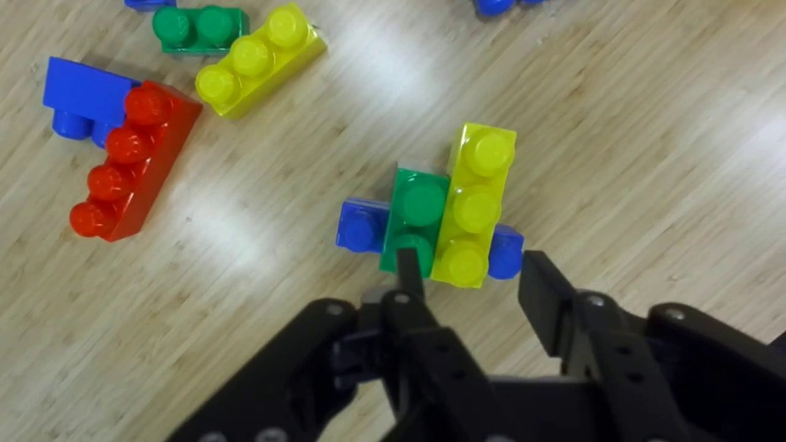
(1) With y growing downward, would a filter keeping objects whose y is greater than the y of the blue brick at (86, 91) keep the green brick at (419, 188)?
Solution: yes
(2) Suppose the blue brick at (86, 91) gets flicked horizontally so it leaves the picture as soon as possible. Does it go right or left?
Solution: left
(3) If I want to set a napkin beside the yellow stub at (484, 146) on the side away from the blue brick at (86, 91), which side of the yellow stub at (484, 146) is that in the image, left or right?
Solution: right
